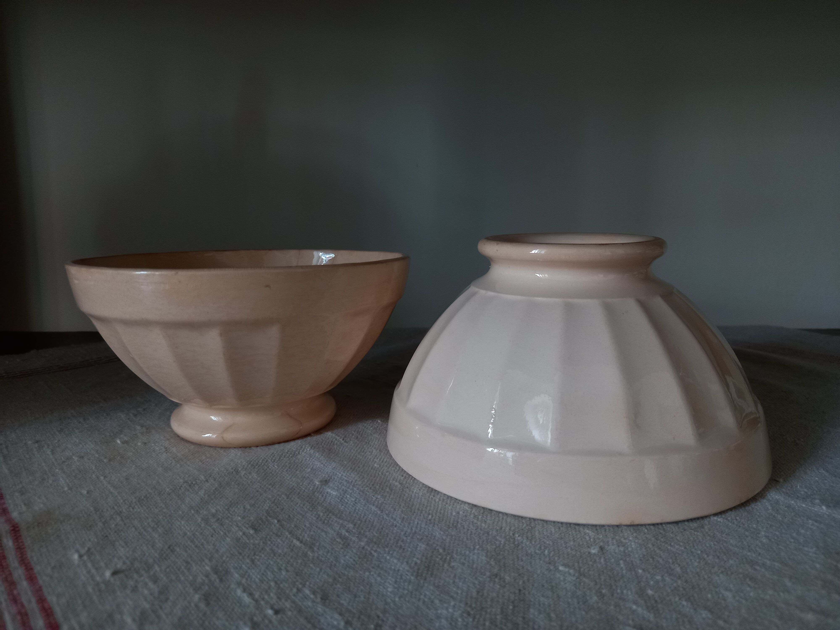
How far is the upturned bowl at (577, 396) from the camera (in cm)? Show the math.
Endpoints: (387, 430), (767, 432)
True size: about 14.8 cm
Size in the image = sqrt((767 - 387)^2 + (432 - 430)^2) = 380 px
Focal length: about 610 px
Distance from the camera = focal length * true size / size in the image = 610 * 14.8 / 380 = 23.8 cm
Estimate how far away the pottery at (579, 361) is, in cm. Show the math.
Endpoints: (386, 430), (767, 430)
True size: about 14.8 cm
Size in the image = 767 - 386 = 381 px
Distance from the camera = focal length * true size / size in the image = 610 * 14.8 / 381 = 23.7 cm
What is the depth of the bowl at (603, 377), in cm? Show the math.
Endpoints: (386, 430), (767, 430)
True size: about 14.8 cm
Size in the image = 767 - 386 = 381 px
Distance from the camera = focal length * true size / size in the image = 610 * 14.8 / 381 = 23.7 cm
